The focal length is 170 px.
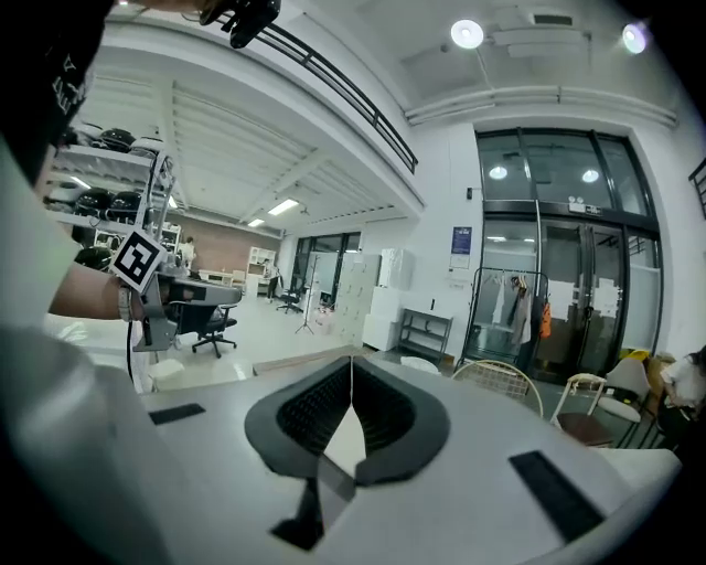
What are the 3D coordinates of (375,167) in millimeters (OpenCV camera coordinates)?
(270, -1306, 1753)

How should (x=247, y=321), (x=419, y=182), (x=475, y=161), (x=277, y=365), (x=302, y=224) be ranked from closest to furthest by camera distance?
(x=277, y=365) < (x=475, y=161) < (x=419, y=182) < (x=247, y=321) < (x=302, y=224)

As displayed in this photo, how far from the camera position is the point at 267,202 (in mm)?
3357

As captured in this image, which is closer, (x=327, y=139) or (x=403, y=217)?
(x=327, y=139)

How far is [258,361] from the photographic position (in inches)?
78.19

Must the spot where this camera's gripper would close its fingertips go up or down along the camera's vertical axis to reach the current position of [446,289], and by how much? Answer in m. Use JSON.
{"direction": "down", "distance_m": 0.125}

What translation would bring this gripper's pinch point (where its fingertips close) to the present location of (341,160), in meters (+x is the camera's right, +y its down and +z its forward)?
(-0.119, -1.372, 1.546)

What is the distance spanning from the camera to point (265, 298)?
5859mm

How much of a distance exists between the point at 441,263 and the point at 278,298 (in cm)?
537.4

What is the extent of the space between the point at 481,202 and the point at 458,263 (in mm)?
1056

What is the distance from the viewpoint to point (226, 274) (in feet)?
16.885

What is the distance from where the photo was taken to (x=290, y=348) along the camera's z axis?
257.6 cm

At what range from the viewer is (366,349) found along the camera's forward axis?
2.770 meters

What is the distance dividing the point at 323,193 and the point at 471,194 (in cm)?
261.3

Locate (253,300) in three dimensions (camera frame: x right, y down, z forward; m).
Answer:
(-3.379, 0.769, 5.184)

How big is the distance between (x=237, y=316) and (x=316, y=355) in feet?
7.917

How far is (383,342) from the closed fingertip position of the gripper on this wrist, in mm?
2612

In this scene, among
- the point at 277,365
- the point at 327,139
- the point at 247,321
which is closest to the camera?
the point at 327,139

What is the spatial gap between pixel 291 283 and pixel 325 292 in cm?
157.9

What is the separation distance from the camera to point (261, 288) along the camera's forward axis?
5769 millimetres

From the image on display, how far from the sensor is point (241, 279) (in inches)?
216.13

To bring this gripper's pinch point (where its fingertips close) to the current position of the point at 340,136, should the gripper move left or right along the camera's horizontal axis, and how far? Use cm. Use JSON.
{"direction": "left", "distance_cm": 11.3}

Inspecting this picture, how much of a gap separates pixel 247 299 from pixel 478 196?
6.630 metres

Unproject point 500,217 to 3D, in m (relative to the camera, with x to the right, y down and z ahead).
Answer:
(2.374, -0.968, 2.093)

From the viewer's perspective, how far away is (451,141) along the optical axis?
240.1cm

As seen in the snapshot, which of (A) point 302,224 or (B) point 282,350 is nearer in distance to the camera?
(B) point 282,350

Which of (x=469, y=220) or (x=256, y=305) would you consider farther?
(x=256, y=305)
